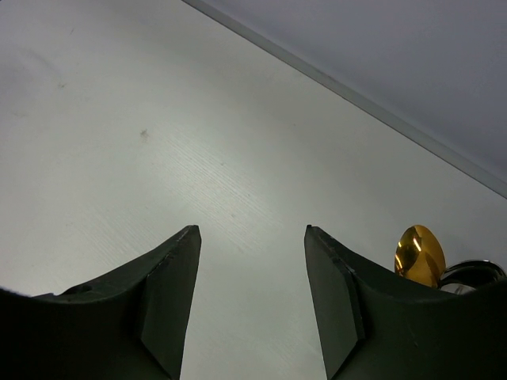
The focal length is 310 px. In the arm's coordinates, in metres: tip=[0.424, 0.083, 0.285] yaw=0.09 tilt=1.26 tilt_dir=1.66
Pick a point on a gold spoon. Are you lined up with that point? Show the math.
Gold spoon: pixel (420, 259)
Going straight down, the gripper lands at: (257, 290)
Gap right in the picture ≈ 0.137 m
Gap up in the picture ≈ 0.009 m
Picture right, in the arm's axes = (cos(yaw), sin(yaw)) = (cos(0.09), sin(0.09)) = (0.996, 0.090)
Picture up, in the arm's axes = (-sin(yaw), cos(yaw)) = (-0.090, 0.996)
Move = gap right * picture right + gap up * picture up = 0.137 * (0.996, 0.090) + 0.009 * (-0.090, 0.996) = (0.136, 0.021) m
New position = tip + move = (0.424, 0.083) + (0.136, 0.021) = (0.560, 0.104) m
Length of the move = sqrt(0.136^2 + 0.021^2) = 0.138 m
Lined up (within 0.02 m)? 0.138 >= 0.02, so no
